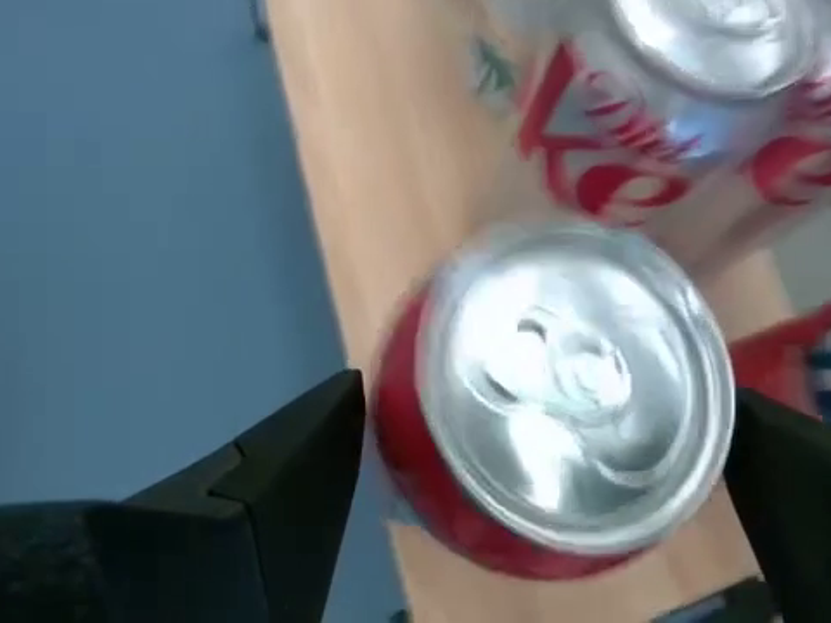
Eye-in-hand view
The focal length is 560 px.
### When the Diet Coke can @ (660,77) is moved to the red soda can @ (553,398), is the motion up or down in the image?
down

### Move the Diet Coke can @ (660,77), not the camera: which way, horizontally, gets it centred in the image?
left

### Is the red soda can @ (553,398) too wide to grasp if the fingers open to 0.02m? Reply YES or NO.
YES

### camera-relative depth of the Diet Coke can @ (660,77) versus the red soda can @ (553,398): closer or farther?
farther

